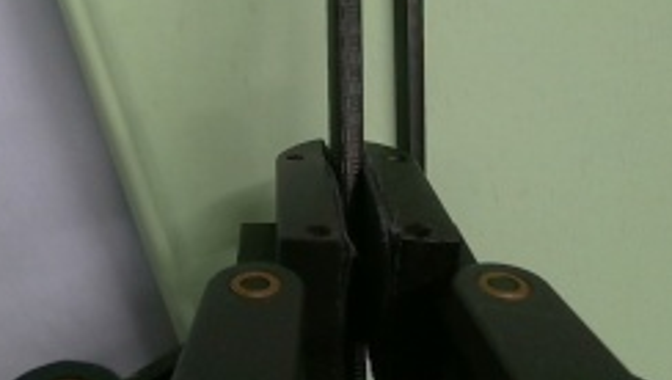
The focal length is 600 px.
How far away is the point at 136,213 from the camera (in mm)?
97

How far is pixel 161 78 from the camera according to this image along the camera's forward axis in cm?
10.4

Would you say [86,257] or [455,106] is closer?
[86,257]

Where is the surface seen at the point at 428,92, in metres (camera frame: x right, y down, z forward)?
(0.020, -0.022, 0.137)

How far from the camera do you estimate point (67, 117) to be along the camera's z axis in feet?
0.326

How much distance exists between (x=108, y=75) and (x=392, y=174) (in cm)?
4.8

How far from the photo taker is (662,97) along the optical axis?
187 millimetres

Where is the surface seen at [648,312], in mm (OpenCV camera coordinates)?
(88, 35, 178)

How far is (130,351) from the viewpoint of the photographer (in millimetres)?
103

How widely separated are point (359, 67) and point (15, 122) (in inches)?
2.27

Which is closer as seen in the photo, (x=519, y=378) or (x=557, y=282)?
(x=519, y=378)

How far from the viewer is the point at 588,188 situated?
16.6cm

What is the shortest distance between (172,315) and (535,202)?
0.319 ft

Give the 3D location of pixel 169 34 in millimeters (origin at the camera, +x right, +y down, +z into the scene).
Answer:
(-30, -28, 105)

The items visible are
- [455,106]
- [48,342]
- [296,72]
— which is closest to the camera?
[48,342]

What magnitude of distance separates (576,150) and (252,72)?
0.095 metres

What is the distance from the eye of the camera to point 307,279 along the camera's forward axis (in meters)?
0.076

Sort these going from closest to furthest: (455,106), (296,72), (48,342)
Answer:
(48,342) < (296,72) < (455,106)

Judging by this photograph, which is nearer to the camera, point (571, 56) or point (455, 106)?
point (455, 106)

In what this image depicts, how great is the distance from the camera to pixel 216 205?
108 millimetres

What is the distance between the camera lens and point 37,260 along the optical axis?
0.096 meters

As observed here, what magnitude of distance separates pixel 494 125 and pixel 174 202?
0.268 feet

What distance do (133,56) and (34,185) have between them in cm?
2.8
